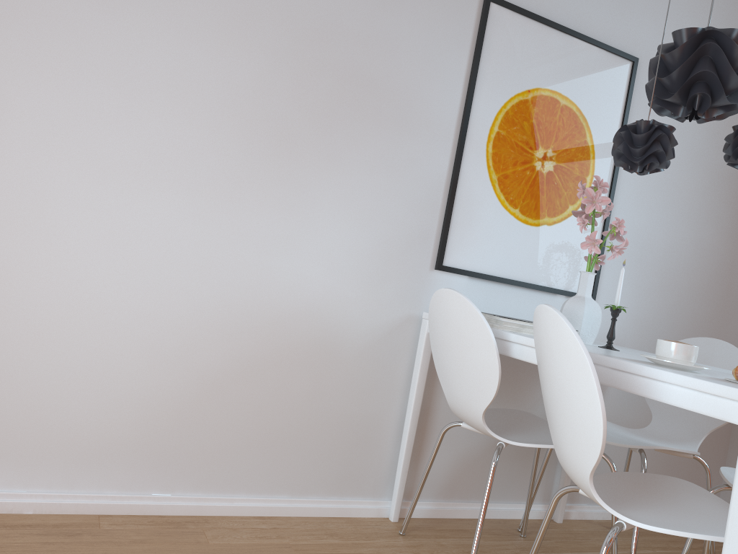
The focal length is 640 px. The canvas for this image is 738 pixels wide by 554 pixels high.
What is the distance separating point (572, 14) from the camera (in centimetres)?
258

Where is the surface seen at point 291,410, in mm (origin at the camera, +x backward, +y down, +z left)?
(-2196, 484, 200)

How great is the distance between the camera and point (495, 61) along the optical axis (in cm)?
243

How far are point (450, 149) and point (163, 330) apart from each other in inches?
47.8

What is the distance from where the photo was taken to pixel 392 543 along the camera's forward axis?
2.13m

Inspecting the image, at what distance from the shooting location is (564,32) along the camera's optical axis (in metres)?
2.56

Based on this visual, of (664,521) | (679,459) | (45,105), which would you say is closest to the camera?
(664,521)

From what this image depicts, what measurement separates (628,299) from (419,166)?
119 centimetres

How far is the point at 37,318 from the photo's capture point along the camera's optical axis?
1.86 meters

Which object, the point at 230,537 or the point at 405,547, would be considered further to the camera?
the point at 405,547

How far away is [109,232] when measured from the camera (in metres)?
1.92

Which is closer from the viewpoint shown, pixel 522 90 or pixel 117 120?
pixel 117 120

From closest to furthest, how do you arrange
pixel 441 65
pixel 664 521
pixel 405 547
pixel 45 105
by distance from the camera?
pixel 664 521
pixel 45 105
pixel 405 547
pixel 441 65

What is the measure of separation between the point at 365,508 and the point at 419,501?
24cm

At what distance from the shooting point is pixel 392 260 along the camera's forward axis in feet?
7.61

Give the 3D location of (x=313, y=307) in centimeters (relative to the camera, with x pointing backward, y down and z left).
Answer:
(-221, 13, 12)

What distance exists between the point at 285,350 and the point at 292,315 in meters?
0.12

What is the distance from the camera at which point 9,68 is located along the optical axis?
1786 mm

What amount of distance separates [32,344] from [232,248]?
0.65 m

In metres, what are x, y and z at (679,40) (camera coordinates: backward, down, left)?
(-1.90, -0.68, -0.98)

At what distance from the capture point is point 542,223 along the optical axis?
2.57 m

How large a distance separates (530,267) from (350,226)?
31.5 inches

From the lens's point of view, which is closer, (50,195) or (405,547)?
(50,195)
